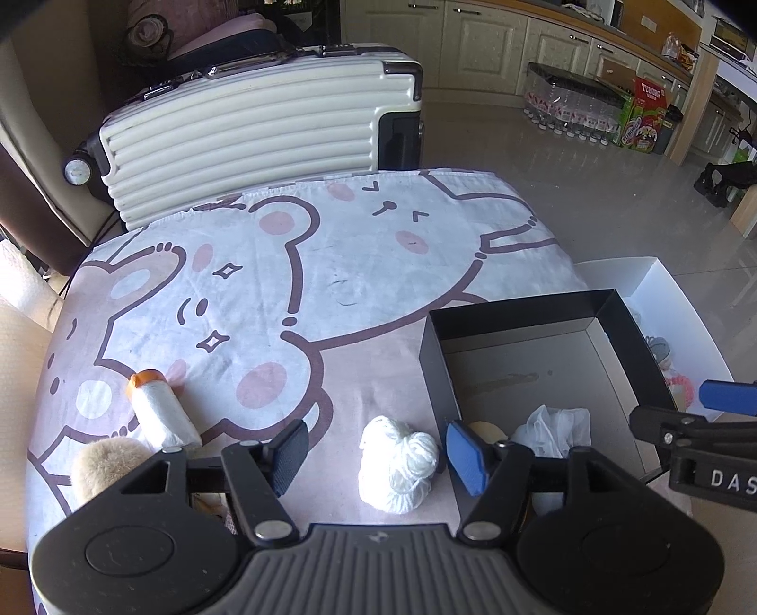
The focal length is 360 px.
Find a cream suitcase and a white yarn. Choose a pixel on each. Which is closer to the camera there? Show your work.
Cream suitcase: pixel (198, 137), depth ≈ 36.9 cm
White yarn: pixel (400, 458), depth ≈ 22.9 cm
Compare the depths: 22.9 < 36.9
Closer: white yarn
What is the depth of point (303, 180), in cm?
45.8
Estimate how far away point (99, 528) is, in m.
0.05
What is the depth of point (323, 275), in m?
0.38
